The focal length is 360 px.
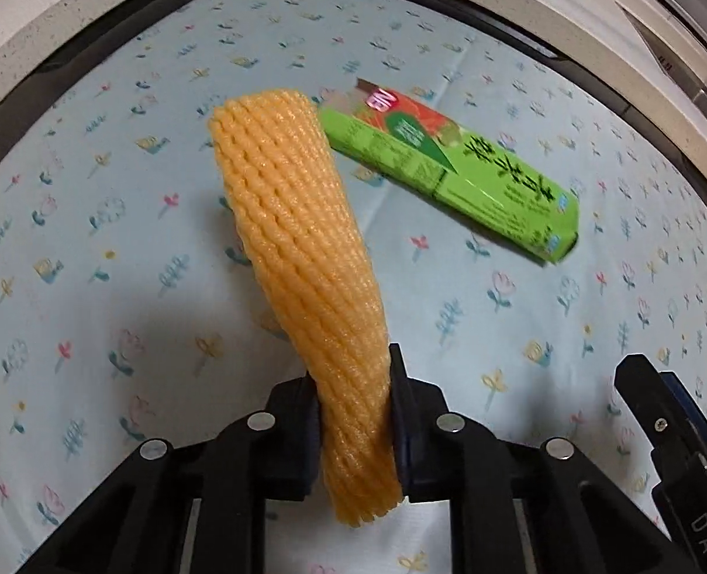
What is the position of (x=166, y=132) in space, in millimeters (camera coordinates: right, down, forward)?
(-117, -94, 187)

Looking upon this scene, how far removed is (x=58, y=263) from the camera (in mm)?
146

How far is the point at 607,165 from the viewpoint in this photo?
0.845ft

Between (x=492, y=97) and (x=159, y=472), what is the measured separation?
1.034 ft

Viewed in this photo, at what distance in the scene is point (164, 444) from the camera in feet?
0.22

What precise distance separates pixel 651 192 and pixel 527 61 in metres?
0.19

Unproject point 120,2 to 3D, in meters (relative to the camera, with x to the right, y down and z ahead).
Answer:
(-0.200, -0.235, 0.182)

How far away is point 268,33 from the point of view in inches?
9.44

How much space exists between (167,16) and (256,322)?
1.033 feet

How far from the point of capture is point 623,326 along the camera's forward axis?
0.642 ft

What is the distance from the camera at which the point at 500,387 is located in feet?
0.55

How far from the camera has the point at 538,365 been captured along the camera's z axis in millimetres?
175

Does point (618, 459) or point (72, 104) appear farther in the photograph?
point (72, 104)

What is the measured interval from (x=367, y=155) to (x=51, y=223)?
0.19m

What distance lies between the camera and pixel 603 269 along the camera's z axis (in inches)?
8.24

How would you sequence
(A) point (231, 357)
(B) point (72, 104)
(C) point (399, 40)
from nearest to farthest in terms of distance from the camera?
(A) point (231, 357) → (B) point (72, 104) → (C) point (399, 40)

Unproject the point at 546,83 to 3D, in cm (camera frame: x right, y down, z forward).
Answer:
(19.9, -20.5, 28.8)

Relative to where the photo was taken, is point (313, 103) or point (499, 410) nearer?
point (499, 410)

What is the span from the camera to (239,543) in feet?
0.15

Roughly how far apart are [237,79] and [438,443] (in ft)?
0.81

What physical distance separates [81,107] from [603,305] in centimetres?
39.4

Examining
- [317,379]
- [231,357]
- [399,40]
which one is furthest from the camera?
[399,40]

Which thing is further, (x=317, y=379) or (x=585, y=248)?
(x=585, y=248)
